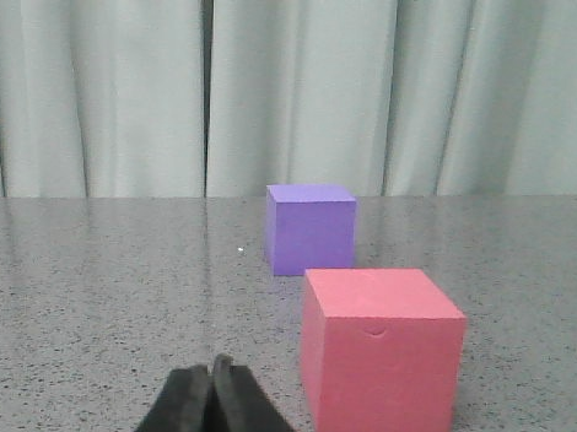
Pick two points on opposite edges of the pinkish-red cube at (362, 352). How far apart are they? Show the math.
True size ≈ 7.6 cm
Opposite edges: (301, 352), (459, 352)
Apparent size = 459 − 301 = 158 px
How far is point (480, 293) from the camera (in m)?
0.432
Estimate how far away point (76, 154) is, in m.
0.700
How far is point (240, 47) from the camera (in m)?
0.664
